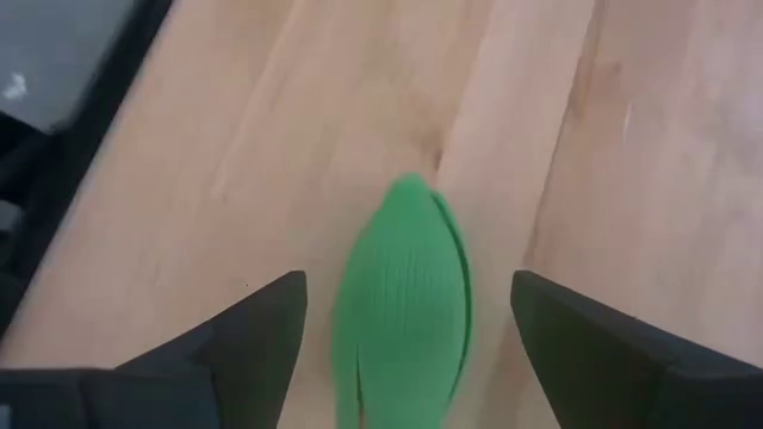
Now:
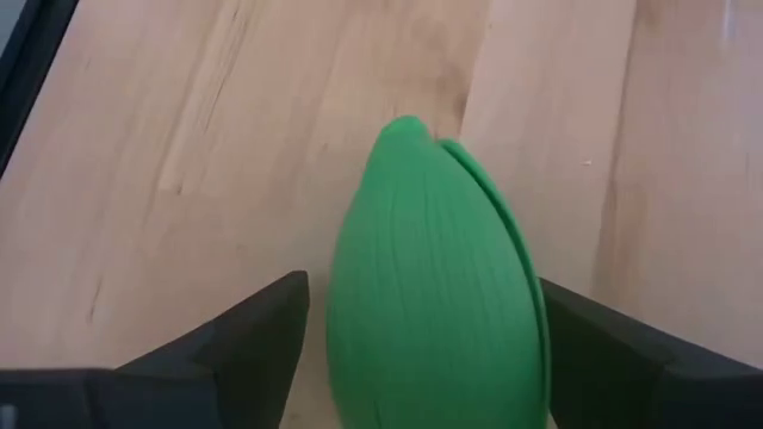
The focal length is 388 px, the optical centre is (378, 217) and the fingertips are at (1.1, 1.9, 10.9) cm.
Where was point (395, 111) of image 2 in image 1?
[391, 157]
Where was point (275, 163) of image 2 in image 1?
[299, 187]
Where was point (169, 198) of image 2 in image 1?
[217, 205]
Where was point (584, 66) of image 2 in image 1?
[528, 138]
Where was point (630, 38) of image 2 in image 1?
[562, 118]
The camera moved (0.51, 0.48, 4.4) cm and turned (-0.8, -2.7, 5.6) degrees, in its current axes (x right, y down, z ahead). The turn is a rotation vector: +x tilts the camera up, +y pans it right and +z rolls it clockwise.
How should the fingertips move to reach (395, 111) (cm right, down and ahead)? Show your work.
Same point in image 1: (391, 157)
Lens distortion: small
Corrected for the turn = (391, 157) rotated by (0.8, 2.7, -5.6) degrees = (403, 149)
Shift in y = 149 − 111 = 38 px
Pixels from centre = 149 − 217 = -68 px
Depth = (focal length × move down − pixels from centre × move ahead) / shift = (388 × 0.48 − (-68) × 4.4) / 38 = (186.24 − (-299.2)) / 38 = 485.44 / 38 = 12.8 cm
Right of the camera = (x − centre x) × depth / focal length = (395 − 378) × 12.8 / 388 = 0.6 cm
Down from the camera = (y − centre y) × depth / focal length = (111 − 217) × 12.8 / 388 = -3.5 cm
From the fingertips = (right, down, depth) − fingertips = (0.6, -3.5, 12.8) − (1.1, 1.9, 10.9) = (-0.5, -5.4, 1.9) cm
Between the fingers? no
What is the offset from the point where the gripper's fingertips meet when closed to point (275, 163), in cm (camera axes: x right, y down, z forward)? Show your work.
Same point in image 1: (299, 187)
Lens distortion: small
Corrected for the turn = (299, 187) rotated by (0.8, 2.7, -5.6) degrees = (315, 189)
Shift in x = 315 − 275 = 40 px
Pixels from centre = 315 − 378 = -63 px
Depth = (focal length × move right − pixels from centre × move ahead) / shift = (388 × 0.51 − (-63) × 4.4) / 40 = (197.88 − (-277.2)) / 40 = 475.08 / 40 = 11.9 cm
Right of the camera = (x − centre x) × depth / focal length = (275 − 378) × 11.9 / 388 = -3.2 cm
Down from the camera = (y − centre y) × depth / focal length = (163 − 217) × 11.9 / 388 = -1.7 cm
From the fingertips = (right, down, depth) − fingertips = (-3.2, -1.7, 11.9) − (1.1, 1.9, 10.9) = (-4.3, -3.6, 1.0) cm
Between the fingers? no
